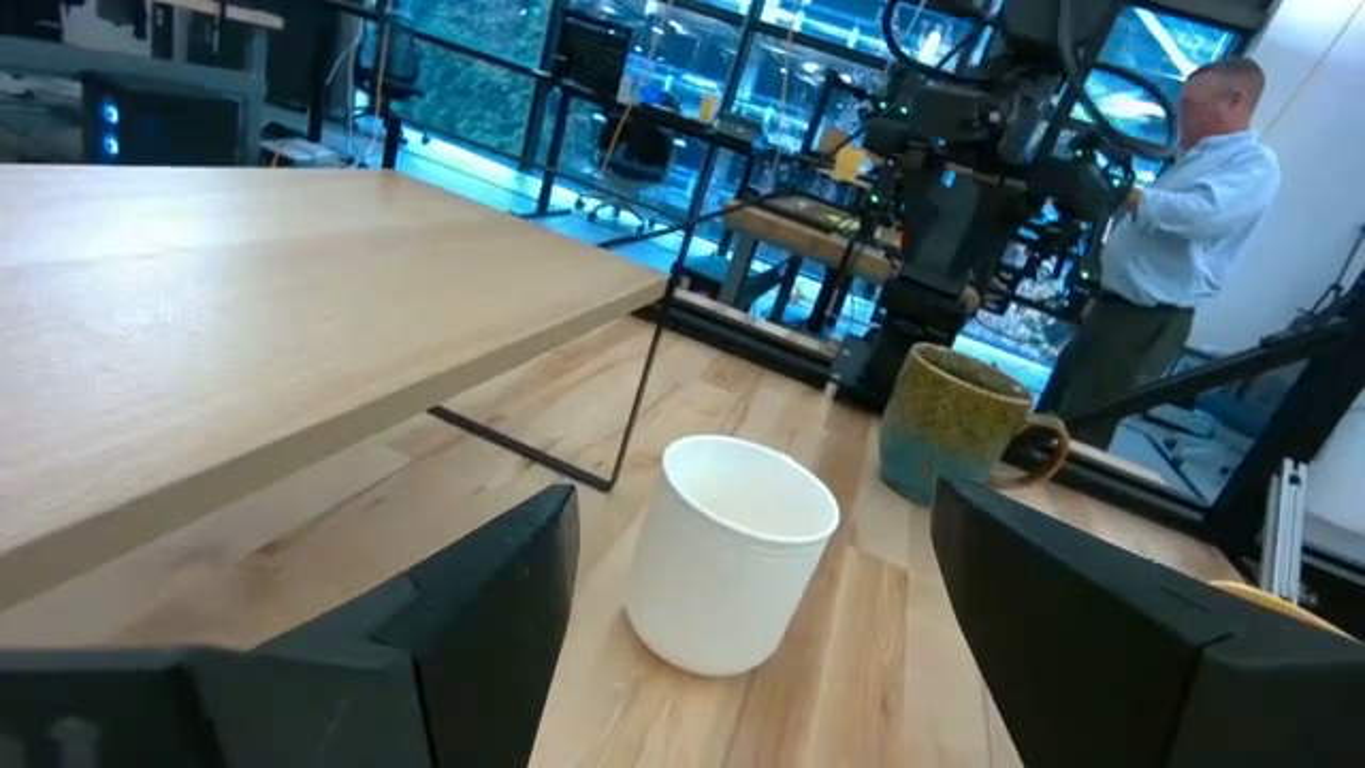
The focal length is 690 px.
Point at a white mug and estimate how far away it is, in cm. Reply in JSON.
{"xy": [732, 577], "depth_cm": 29.7}
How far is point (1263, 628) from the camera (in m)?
0.061
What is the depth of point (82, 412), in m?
0.145
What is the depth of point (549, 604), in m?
0.090
